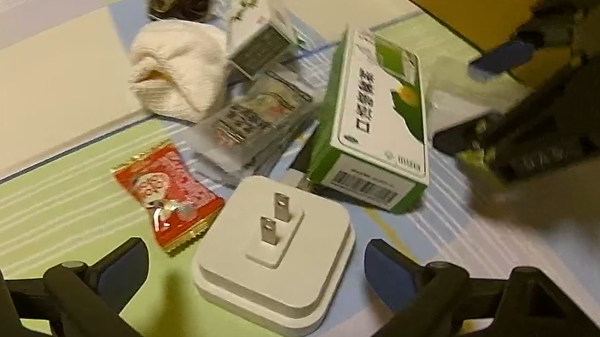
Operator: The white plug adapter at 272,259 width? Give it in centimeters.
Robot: Roughly 6.0 centimeters.
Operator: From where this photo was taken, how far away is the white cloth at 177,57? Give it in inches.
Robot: Roughly 9.1 inches from the viewpoint.
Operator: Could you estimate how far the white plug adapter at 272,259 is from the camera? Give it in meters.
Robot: It's about 0.155 meters away.
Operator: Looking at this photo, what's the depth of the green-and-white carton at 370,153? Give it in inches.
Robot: The camera is 7.1 inches from the green-and-white carton at 370,153.
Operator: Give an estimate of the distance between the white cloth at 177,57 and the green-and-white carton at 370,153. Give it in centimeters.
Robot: Roughly 12.6 centimeters.
